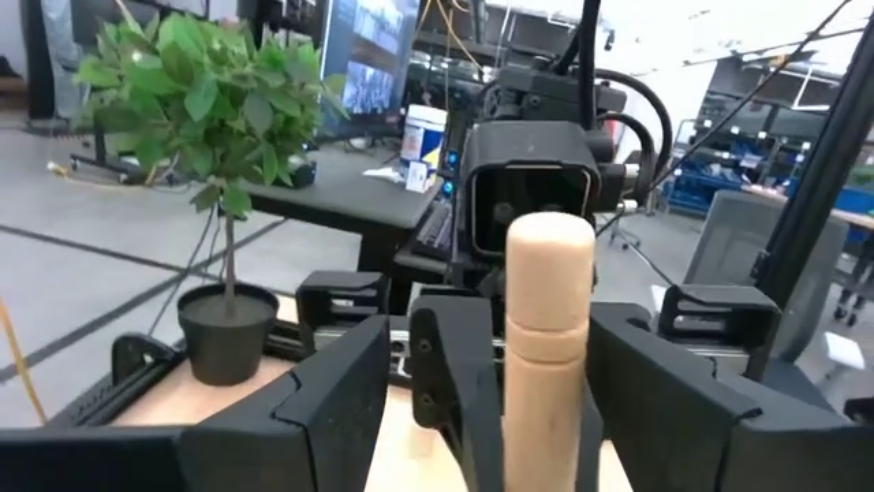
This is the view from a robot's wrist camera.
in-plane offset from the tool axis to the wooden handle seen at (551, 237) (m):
right 0.010 and up 0.030
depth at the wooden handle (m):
0.080
